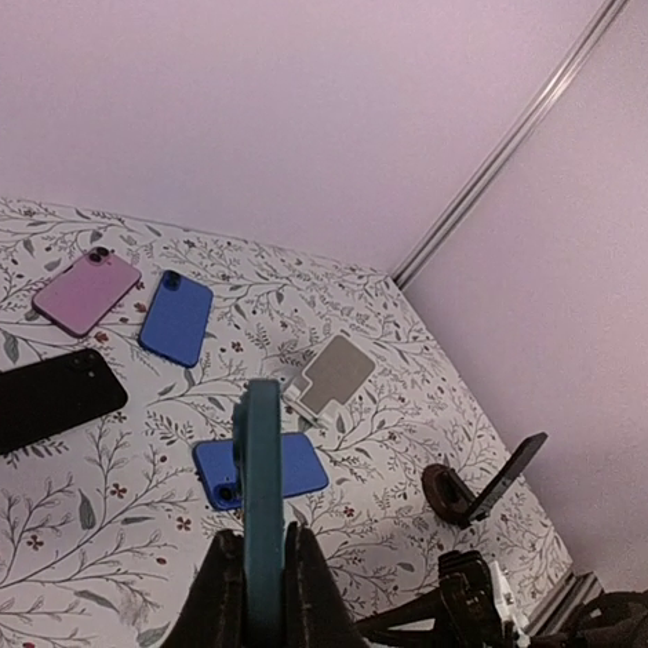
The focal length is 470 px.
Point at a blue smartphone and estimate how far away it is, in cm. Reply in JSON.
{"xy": [173, 334], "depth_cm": 52.3}
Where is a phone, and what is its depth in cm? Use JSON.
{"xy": [25, 406], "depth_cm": 36.2}
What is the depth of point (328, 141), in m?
0.691
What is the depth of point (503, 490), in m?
0.518
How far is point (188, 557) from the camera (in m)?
0.349
